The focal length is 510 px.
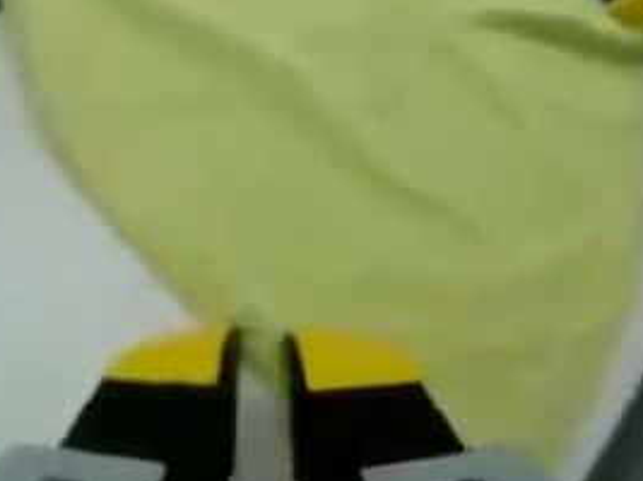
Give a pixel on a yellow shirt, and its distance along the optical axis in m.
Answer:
[309,58], 0.172 m

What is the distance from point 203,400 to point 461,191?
0.11 meters

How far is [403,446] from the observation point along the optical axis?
0.08 metres

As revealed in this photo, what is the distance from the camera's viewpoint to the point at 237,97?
157 millimetres

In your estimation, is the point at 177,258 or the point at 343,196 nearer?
the point at 177,258

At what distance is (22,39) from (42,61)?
1.3 cm

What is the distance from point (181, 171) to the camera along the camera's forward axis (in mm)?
142

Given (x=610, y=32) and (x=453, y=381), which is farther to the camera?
(x=610, y=32)

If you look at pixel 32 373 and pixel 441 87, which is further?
pixel 441 87

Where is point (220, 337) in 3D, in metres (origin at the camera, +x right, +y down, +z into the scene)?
(-0.021, 0.021, 0.107)

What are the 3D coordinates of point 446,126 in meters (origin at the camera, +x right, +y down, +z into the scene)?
(0.046, -0.040, 0.179)

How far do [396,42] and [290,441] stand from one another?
0.493 ft

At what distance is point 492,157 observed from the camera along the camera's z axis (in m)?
0.18

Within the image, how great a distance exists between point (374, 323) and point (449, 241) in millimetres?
37

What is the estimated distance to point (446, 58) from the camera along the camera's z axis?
0.646 feet

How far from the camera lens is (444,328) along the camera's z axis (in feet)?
0.47

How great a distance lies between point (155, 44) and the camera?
15.5 cm

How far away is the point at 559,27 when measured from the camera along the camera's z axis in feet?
0.74
